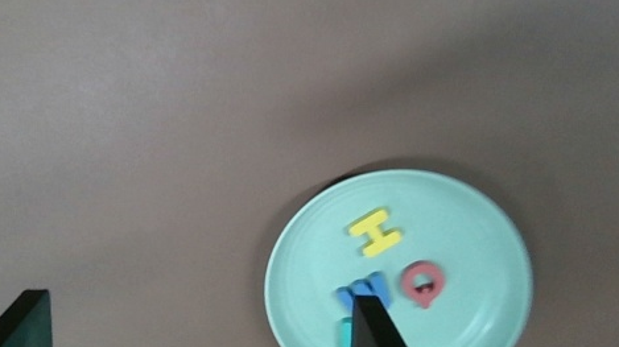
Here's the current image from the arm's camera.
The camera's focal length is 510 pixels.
Question: Can you tell me the distance from the gripper's fingers to the blue plate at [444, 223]? Measure in cm. Roughly is fine. Just the number.
Answer: 29

